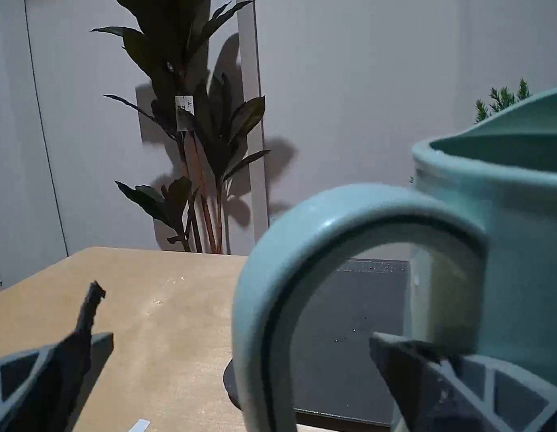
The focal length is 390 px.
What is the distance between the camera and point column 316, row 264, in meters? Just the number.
0.08
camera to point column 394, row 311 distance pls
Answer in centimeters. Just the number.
42
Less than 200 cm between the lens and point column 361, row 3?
Yes
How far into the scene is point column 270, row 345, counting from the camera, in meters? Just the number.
0.08
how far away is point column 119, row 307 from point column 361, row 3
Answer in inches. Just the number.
58
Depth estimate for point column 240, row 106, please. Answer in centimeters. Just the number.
149
